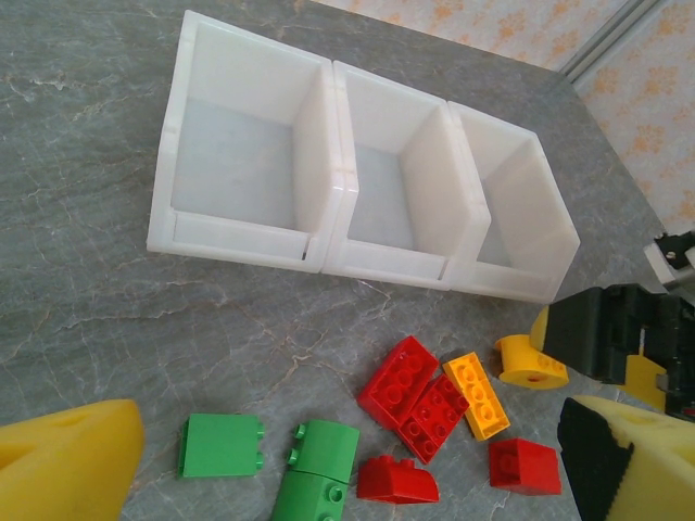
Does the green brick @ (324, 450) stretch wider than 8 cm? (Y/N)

N

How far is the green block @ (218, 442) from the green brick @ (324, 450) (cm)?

6.5

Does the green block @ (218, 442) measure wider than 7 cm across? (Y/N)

N

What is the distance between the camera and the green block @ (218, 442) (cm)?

23.2

